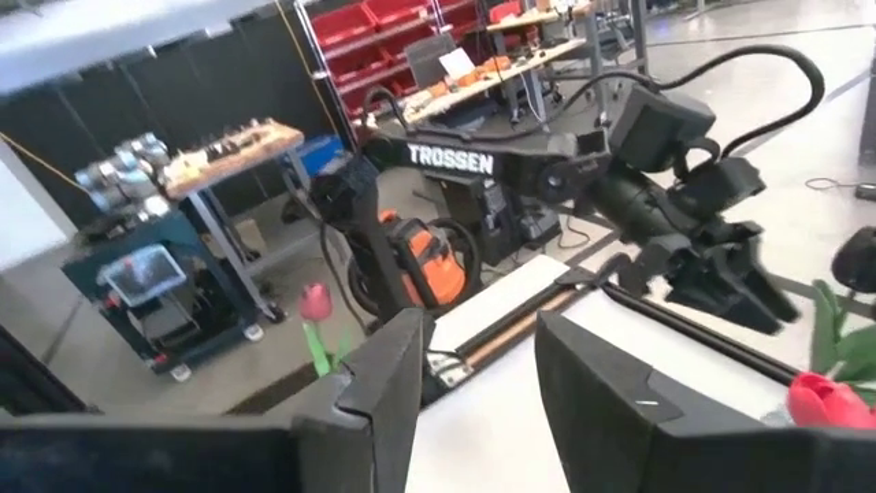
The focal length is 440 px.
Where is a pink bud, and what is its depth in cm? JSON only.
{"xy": [315, 301], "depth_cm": 50.8}
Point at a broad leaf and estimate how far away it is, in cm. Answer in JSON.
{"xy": [823, 347], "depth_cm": 35.0}
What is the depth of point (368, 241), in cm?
52.8
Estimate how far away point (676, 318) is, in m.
0.684
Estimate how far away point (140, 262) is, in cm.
221.4
